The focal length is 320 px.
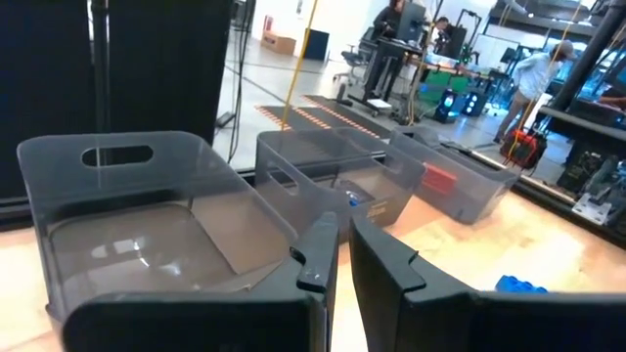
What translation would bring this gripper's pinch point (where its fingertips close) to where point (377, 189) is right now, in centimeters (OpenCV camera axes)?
(8.3, -0.3, 37.1)

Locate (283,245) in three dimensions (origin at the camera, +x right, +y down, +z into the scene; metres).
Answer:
(-0.024, 0.050, 0.238)

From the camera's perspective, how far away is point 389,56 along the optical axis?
4407mm

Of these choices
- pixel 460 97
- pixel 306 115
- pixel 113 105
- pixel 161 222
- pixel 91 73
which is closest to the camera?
pixel 161 222

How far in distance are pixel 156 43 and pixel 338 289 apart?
46.98 inches

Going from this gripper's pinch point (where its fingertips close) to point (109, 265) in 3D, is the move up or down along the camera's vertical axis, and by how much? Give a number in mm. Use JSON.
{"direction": "down", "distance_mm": 52}

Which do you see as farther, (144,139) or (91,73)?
(91,73)

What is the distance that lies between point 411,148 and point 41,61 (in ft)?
3.638

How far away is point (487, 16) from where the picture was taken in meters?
4.043

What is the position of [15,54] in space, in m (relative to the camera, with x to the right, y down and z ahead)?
(-0.865, -0.358, 0.904)

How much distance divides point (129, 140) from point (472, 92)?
5065 millimetres

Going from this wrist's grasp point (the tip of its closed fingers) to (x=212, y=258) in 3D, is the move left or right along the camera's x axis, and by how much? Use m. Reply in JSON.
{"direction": "left", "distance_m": 0.106}

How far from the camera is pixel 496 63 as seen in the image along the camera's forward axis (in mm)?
4133

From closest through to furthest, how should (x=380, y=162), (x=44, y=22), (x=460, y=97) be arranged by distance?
(x=380, y=162)
(x=44, y=22)
(x=460, y=97)

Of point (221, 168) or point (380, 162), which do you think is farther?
point (380, 162)

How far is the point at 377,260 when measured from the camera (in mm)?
75

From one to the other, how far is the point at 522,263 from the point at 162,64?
1.280 m

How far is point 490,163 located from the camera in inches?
29.93

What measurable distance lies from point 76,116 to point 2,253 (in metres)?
1.027

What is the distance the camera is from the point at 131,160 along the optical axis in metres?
0.307

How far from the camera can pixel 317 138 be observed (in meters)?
0.443

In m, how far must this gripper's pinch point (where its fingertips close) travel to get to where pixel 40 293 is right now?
0.245

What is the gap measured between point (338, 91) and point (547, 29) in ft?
8.864

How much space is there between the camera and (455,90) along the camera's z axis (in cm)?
457.4

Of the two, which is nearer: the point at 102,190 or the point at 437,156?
the point at 102,190

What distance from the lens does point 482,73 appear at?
13.949 ft

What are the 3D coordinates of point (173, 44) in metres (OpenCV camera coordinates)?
(-0.541, -0.512, 1.197)
